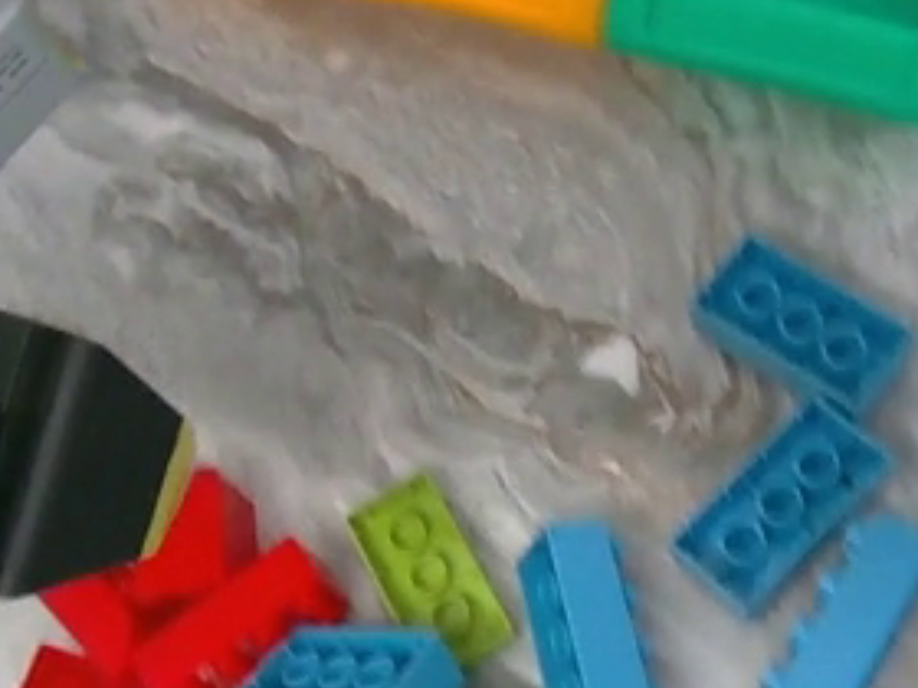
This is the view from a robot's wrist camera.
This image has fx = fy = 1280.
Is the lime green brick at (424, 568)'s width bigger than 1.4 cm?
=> yes
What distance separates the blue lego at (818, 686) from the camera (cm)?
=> 34.7 cm.
